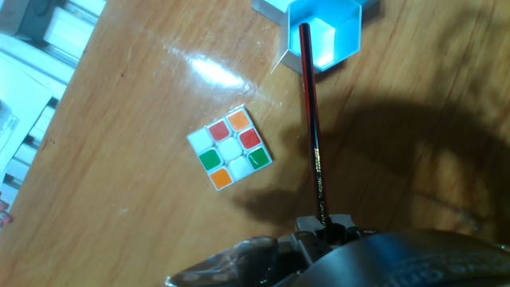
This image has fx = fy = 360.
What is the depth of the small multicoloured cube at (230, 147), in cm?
30.9
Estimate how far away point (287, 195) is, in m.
0.370
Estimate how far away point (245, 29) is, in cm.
35.0
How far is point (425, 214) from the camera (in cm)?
37.8
